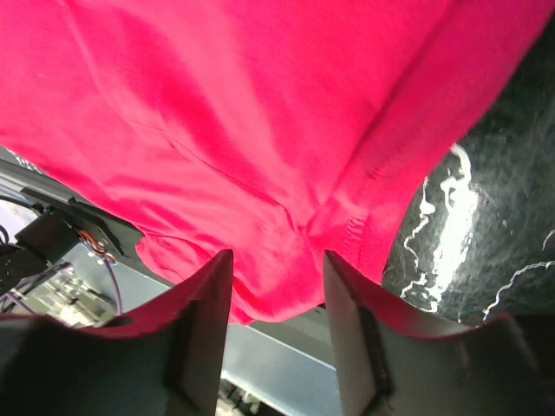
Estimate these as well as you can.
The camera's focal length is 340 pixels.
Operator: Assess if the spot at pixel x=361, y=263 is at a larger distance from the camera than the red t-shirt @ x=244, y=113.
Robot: Yes.
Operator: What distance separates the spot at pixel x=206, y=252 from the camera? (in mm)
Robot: About 333 millimeters.
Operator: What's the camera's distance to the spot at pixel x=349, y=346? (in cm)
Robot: About 9.3 centimeters.
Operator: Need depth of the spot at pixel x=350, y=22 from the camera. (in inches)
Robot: About 4.8 inches.
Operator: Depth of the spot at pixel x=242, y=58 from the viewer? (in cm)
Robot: About 15.3 centimeters.
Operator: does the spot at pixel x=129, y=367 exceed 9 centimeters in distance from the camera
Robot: No.
